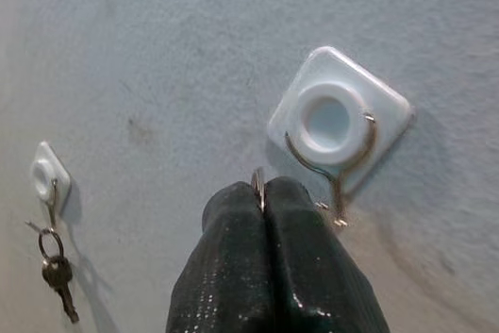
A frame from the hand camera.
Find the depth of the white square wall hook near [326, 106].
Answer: 133 millimeters
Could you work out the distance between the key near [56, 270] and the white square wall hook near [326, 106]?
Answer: 237 millimeters
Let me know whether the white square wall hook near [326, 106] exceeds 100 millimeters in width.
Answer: No
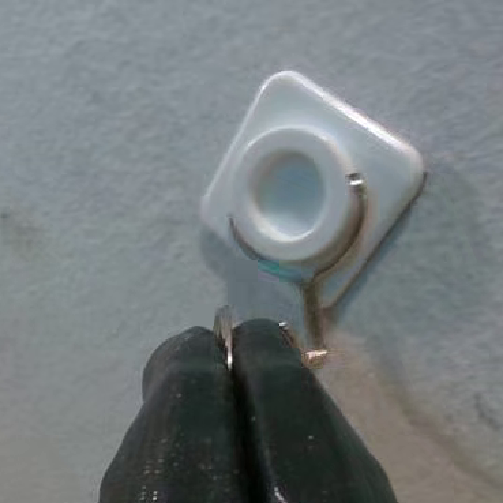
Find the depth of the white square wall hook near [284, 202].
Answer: 122 millimeters
